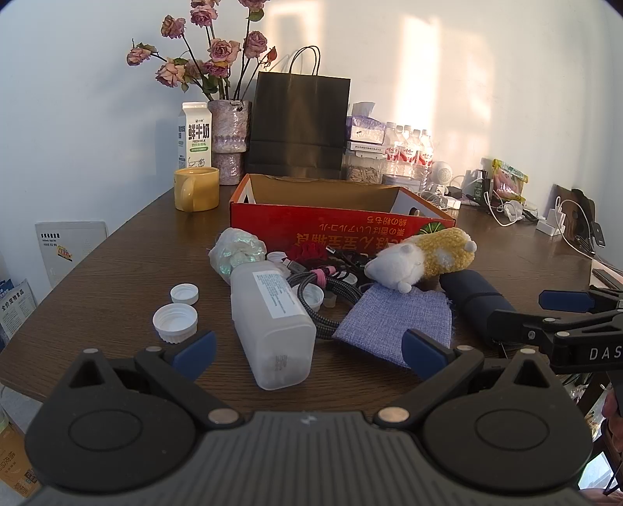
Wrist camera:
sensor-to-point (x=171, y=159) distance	83 centimeters
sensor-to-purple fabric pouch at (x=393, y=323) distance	26 centimeters
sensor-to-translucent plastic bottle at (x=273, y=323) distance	17 centimeters
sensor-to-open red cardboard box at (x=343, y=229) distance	39 centimeters
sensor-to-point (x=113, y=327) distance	23 centimeters
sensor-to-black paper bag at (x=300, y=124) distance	73 centimeters
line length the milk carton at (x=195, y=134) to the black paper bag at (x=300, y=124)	28 centimeters
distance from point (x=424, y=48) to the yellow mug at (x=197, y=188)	85 centimeters
